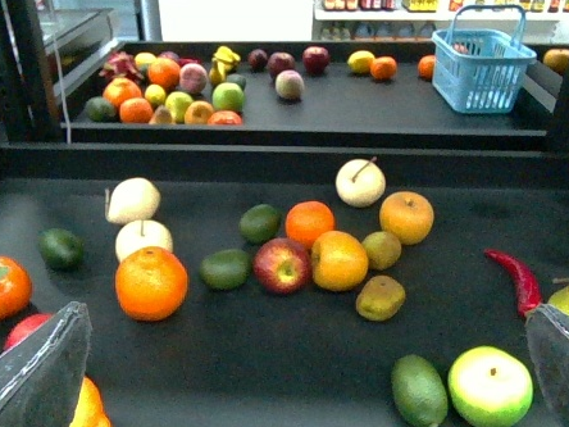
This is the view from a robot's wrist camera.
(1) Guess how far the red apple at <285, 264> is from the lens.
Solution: 28.5 inches.
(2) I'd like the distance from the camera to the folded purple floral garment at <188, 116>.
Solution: I don't see any folded purple floral garment in this image.
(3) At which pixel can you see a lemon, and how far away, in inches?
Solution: <362, 63>, 67.0 inches
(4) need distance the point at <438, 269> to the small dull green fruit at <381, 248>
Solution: 4.0 inches.
